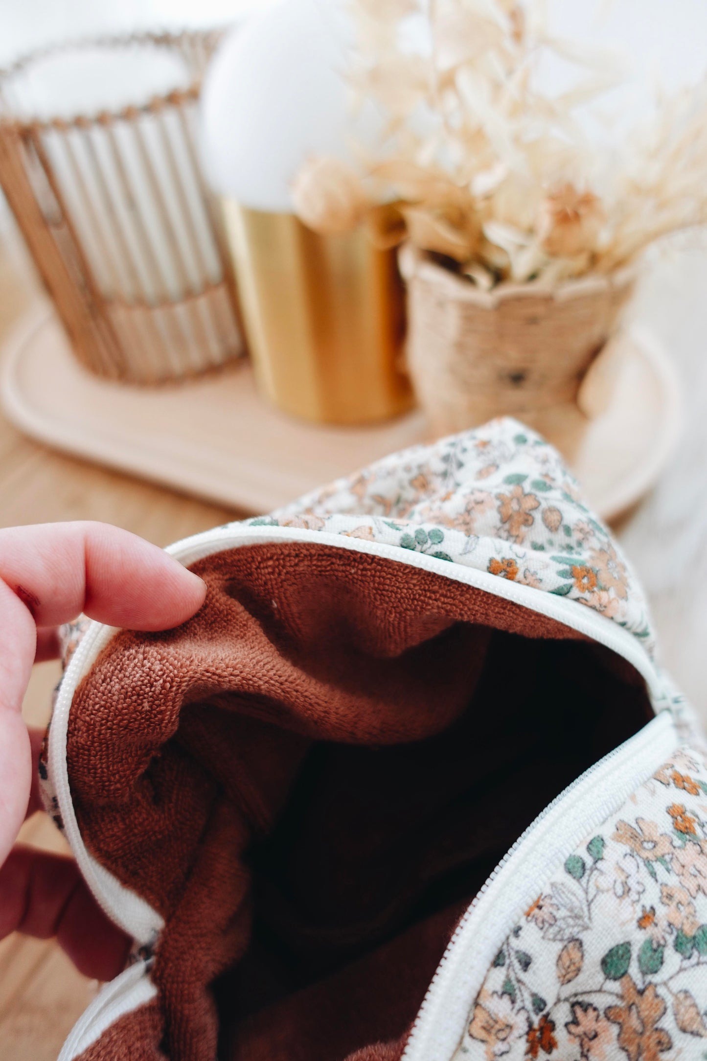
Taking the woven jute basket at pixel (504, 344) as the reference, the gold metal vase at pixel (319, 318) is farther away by 6.3cm.
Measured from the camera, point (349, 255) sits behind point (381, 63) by 7.8cm.
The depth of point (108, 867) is 21.7cm.
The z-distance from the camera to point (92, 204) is 39.1cm.
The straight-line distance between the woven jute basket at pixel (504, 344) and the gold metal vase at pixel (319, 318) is 9.9cm.
